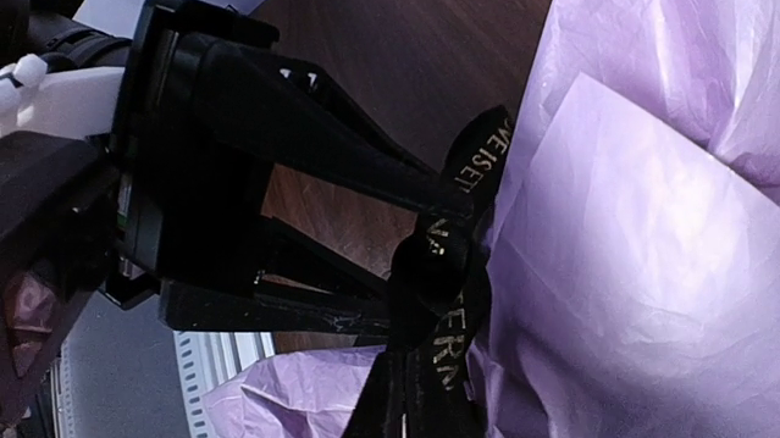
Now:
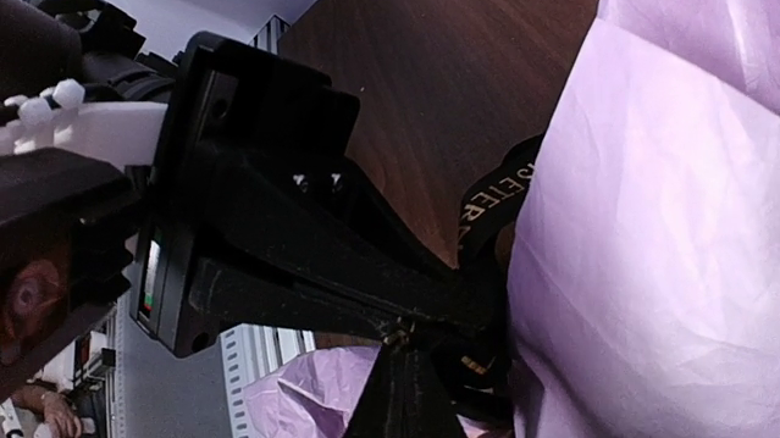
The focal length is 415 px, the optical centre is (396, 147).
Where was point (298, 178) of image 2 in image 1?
moved
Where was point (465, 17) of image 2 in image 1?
[420, 19]
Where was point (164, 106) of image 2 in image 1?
moved
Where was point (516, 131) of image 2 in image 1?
[465, 128]
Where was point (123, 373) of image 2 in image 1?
[70, 365]
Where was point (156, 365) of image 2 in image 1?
[105, 354]
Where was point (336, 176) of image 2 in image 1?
moved
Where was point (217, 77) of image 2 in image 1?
moved
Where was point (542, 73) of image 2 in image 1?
[491, 76]
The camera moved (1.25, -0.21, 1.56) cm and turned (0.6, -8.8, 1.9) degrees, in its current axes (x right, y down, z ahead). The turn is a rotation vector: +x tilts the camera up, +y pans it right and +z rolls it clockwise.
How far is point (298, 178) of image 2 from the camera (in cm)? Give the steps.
Same point in image 1: it moved, so can't triangulate
Depth by eye ≈ 11.0 cm
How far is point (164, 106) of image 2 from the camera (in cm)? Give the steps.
Same point in image 1: it moved, so can't triangulate
Depth by eye ≈ 10.9 cm
